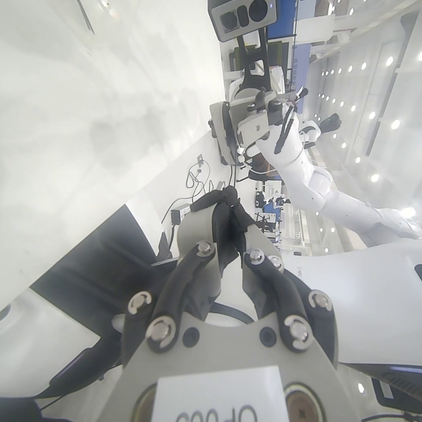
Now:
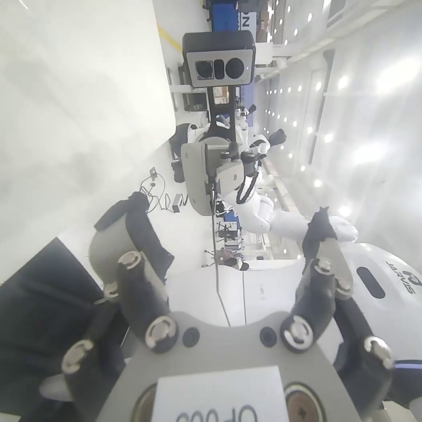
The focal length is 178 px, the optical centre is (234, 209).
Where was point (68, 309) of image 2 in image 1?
[132, 265]
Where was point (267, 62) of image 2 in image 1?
[326, 38]
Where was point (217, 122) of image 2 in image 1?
moved
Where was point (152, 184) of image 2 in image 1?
[199, 170]
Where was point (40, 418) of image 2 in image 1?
[110, 343]
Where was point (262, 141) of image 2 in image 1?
[312, 128]
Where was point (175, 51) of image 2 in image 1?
hidden
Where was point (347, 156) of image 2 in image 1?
[419, 146]
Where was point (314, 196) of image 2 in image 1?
[370, 193]
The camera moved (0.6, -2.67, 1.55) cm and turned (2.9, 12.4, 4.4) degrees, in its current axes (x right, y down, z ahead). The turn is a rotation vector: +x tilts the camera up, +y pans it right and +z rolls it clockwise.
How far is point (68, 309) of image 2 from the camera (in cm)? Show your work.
Same point in image 1: (132, 265)
Lens distortion: small
With the camera's turn undone = (132, 265) rotated by (-2.9, -12.4, -4.4) degrees = (76, 297)
Disparity in y = 297 - 309 = -12 px
Pixels from centre = 297 - 209 = 88 px
Depth = (focal length * move down - pixels from centre * move ahead) / disparity = (178 * (-2.67) - 88 * 1.55) / (-12) = (-475.26 - 136.4) / (-12) = -611.66 / (-12) = 51.0 cm
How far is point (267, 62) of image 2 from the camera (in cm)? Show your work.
Same point in image 1: (326, 38)
Lens distortion: small
With the camera's turn undone = (326, 38) rotated by (-2.9, -12.4, -4.4) degrees = (268, 61)
Disparity in x = 268 - 267 = 1 px, too small to triangulate
Depth by eye ≈ 534.1 cm
